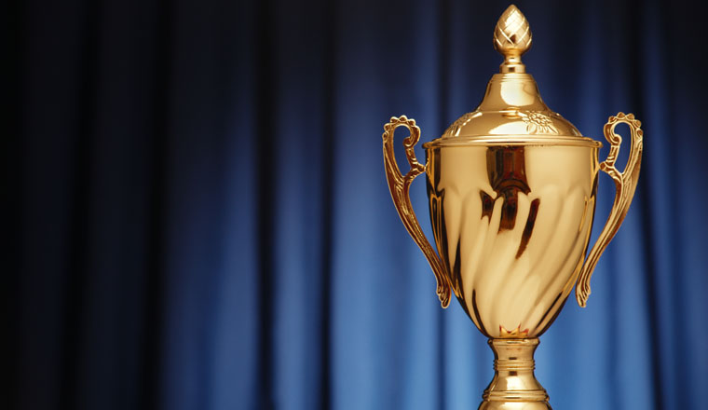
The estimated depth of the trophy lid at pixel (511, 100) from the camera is 949 millimetres.
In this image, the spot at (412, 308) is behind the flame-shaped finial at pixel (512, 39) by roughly 198 millimetres.
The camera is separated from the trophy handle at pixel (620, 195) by 949 millimetres.
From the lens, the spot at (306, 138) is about 1180 millimetres away.
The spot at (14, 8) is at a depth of 1164 millimetres.
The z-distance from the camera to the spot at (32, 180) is 1144 millimetres.
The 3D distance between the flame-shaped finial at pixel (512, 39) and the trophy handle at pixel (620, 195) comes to 155 millimetres.
